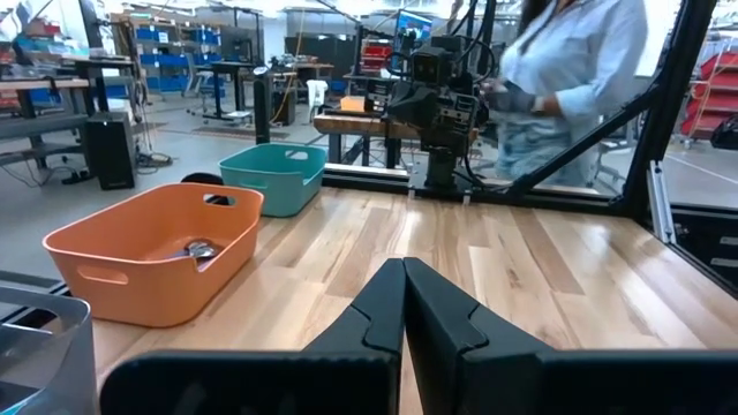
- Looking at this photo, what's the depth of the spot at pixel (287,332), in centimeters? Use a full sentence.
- From the viewpoint of this photo, the spot at pixel (287,332) is 35.6 centimeters away.
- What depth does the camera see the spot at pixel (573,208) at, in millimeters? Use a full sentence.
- The z-distance from the camera to the spot at pixel (573,208) is 710 millimeters.
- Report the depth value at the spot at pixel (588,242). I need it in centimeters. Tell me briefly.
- The spot at pixel (588,242) sits 58.5 centimeters from the camera.
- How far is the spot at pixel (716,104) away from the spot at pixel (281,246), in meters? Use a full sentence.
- The estimated distance from the spot at pixel (281,246) to the spot at pixel (716,104) is 6.045 meters.
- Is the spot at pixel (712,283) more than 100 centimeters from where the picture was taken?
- no
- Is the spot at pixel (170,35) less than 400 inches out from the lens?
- yes
